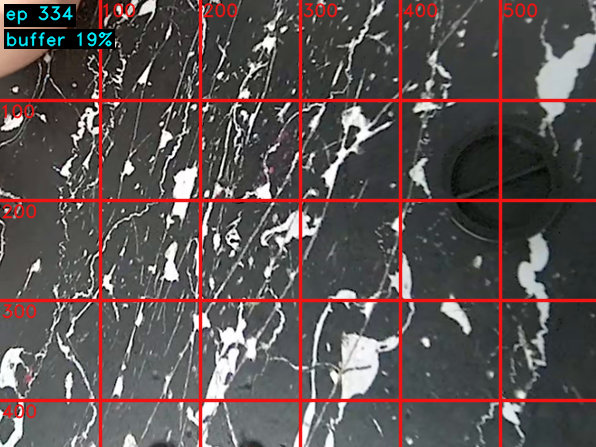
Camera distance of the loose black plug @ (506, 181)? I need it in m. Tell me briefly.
Looks like 0.207 m.
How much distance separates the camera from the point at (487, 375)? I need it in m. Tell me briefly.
0.205 m, roughly.
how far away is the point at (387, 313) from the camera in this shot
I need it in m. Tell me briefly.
It's 0.218 m away.
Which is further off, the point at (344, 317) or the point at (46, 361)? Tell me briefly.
The more distant is the point at (46, 361).
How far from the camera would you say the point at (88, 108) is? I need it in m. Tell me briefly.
It's 0.278 m away.
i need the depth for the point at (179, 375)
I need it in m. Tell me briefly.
It's about 0.241 m away.
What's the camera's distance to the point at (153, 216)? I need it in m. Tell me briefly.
The camera is 0.256 m from the point at (153, 216).
